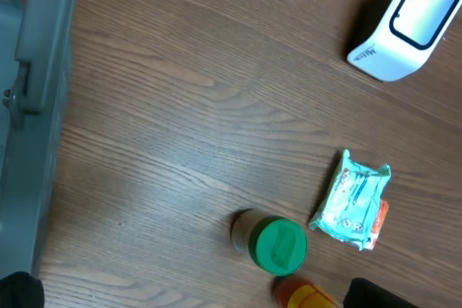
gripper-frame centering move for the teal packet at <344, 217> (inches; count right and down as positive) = (+8, +7)
